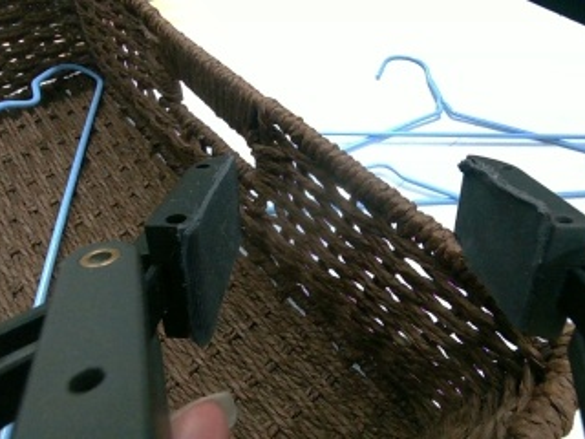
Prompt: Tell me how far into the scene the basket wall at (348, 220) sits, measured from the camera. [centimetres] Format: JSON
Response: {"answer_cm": 16.2}

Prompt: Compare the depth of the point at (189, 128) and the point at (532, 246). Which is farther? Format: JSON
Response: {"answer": "point at (189, 128)"}

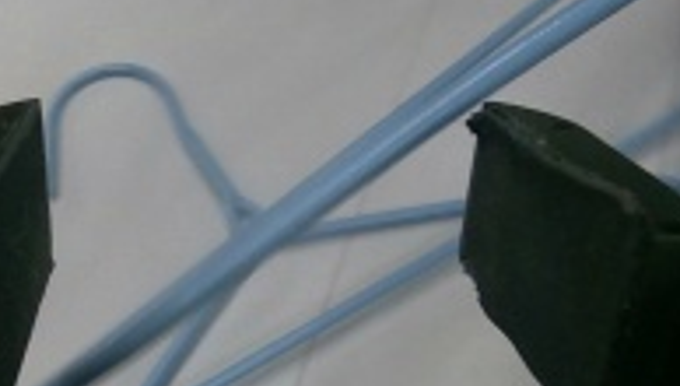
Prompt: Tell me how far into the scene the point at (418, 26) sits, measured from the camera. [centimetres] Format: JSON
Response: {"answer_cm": 30.4}

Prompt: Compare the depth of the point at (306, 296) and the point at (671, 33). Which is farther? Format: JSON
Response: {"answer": "point at (671, 33)"}

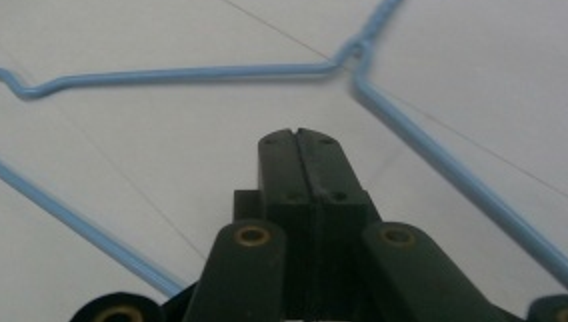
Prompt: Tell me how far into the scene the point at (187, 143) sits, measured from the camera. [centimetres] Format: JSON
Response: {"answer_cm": 17.5}

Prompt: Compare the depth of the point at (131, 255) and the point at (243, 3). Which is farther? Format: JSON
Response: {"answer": "point at (243, 3)"}

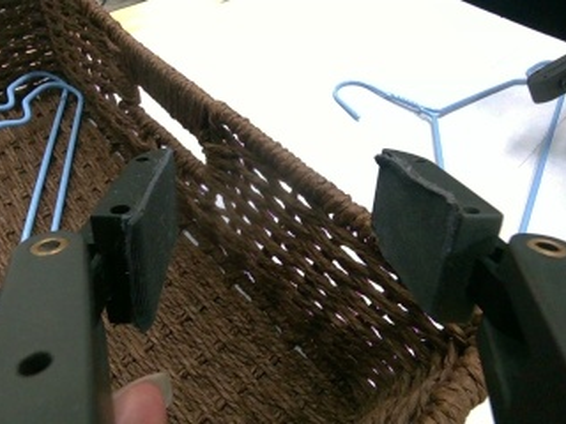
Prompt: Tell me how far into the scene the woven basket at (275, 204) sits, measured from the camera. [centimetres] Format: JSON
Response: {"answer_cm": 17.9}

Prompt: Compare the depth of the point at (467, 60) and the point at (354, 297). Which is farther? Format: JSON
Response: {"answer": "point at (467, 60)"}

